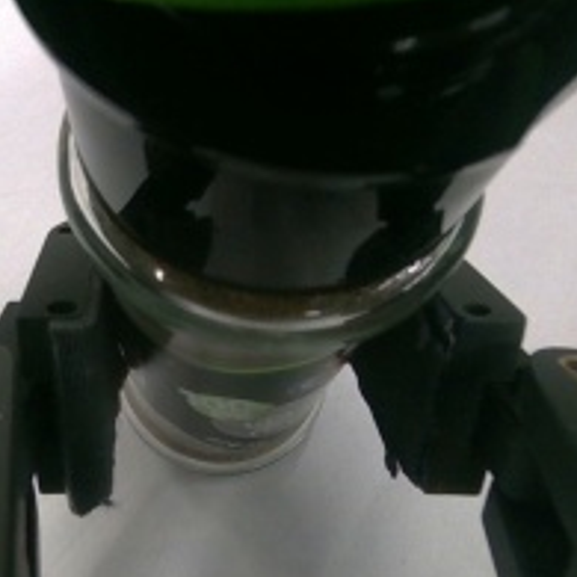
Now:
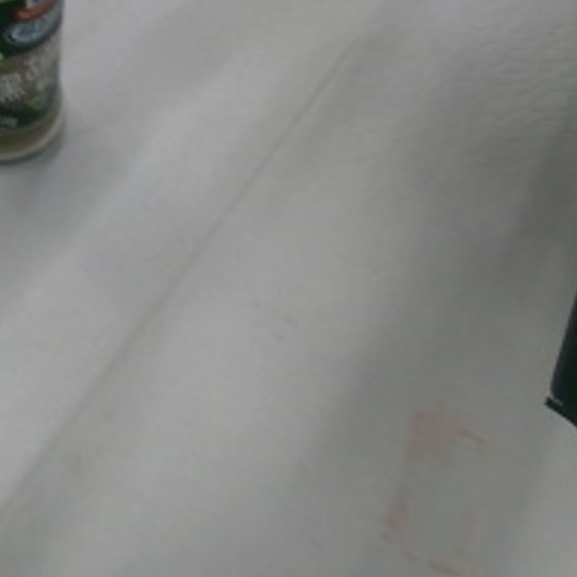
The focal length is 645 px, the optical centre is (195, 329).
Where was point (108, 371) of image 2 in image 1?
out of view
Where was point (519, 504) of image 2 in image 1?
out of view
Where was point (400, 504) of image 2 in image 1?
out of view
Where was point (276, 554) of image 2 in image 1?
out of view
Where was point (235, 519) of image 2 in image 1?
out of view
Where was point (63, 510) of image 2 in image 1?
out of view
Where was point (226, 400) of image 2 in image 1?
out of view
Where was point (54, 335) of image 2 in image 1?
out of view
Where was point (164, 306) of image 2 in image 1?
out of view
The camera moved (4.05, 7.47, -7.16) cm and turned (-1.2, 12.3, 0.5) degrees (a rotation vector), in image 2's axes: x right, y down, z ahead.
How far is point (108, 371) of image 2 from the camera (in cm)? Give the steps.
In image 1: out of view, so can't triangulate
Estimated depth: about 18.3 cm
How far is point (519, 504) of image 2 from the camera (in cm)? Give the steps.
In image 1: out of view, so can't triangulate
Estimated depth: about 19.6 cm
